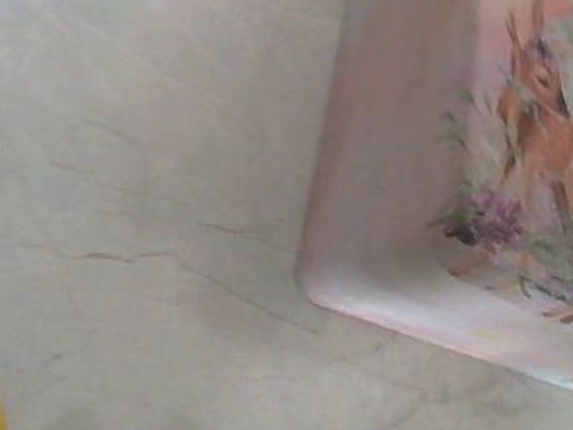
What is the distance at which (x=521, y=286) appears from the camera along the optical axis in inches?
6.99

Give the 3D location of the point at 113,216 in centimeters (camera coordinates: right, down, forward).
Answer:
(-5.4, 0.0, 21.4)

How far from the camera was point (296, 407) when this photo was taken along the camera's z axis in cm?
23.0

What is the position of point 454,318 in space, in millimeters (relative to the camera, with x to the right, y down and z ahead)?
(56, 34, 221)

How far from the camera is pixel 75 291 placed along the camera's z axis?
7.99 inches

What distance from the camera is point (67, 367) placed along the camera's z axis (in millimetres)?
197

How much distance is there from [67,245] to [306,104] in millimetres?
108

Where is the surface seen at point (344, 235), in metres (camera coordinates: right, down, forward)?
(0.019, 0.006, 0.221)

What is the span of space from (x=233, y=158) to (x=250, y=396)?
0.266 ft

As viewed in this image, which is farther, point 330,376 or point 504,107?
point 330,376

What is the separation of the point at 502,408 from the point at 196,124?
0.556 feet

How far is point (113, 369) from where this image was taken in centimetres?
20.3

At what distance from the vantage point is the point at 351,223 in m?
0.219

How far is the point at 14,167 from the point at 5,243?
23 millimetres

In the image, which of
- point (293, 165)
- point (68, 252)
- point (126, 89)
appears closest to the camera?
point (68, 252)

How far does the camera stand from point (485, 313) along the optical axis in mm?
206

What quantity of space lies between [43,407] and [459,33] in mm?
160

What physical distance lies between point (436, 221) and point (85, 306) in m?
0.105

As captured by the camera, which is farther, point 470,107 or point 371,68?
point 371,68

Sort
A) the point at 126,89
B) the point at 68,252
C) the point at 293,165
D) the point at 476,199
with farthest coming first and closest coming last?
the point at 293,165 → the point at 126,89 → the point at 68,252 → the point at 476,199

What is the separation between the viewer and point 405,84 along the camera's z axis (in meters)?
0.215

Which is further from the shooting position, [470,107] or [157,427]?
[157,427]

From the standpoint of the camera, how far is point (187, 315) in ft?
0.716
